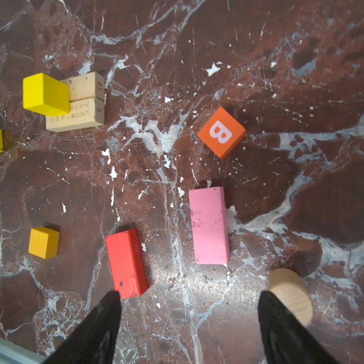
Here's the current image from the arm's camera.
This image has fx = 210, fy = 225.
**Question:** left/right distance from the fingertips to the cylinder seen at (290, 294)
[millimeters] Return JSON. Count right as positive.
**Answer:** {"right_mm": 72}

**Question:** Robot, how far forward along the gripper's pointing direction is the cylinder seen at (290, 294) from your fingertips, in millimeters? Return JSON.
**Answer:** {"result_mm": 30}

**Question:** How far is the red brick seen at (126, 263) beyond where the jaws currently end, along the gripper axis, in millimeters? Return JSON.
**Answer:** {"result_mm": 88}

